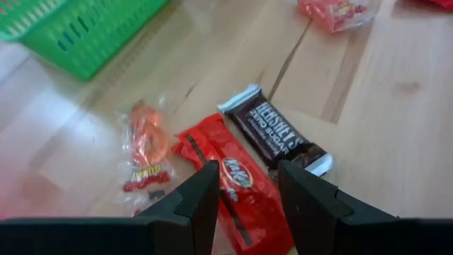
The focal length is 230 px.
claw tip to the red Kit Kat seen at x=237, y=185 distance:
0.5 in
